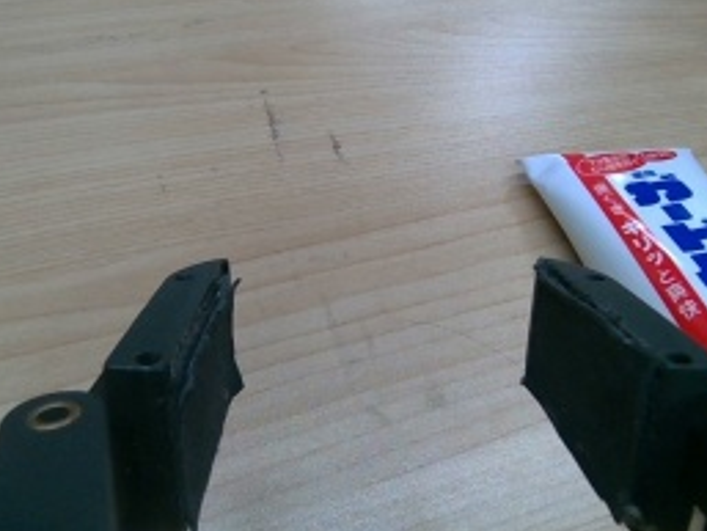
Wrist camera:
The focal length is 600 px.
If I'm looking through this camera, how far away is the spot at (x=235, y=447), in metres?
0.151 m
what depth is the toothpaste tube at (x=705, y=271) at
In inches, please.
6.2 in
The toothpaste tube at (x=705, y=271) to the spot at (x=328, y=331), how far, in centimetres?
10.0 cm
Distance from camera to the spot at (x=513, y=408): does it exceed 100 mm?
Yes
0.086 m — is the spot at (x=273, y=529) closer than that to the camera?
No
